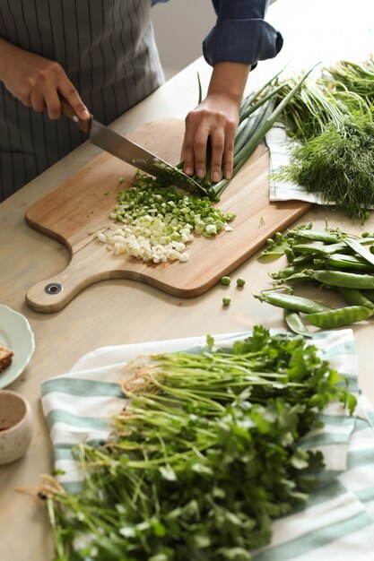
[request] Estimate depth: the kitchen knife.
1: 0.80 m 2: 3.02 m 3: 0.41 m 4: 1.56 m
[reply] 4
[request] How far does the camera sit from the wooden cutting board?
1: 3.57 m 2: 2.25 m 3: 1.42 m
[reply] 3
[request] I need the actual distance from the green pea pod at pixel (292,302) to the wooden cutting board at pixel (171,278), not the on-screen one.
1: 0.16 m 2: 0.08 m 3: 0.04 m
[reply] 1
